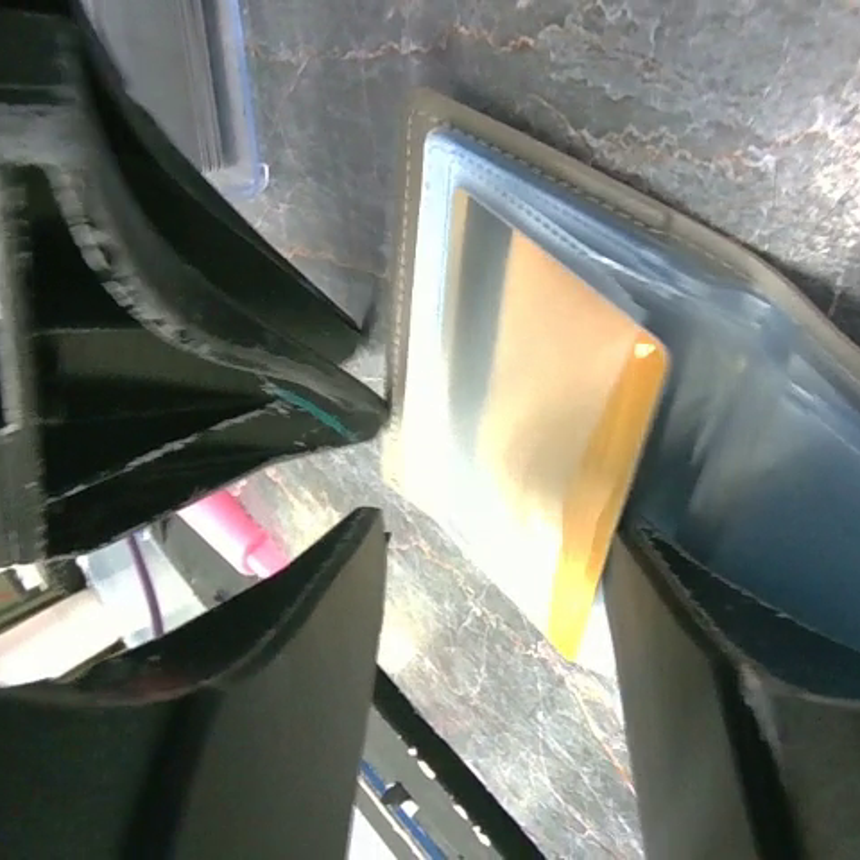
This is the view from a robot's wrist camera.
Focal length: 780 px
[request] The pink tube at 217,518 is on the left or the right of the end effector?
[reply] My answer: left.
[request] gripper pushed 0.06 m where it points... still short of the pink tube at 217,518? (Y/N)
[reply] Y.
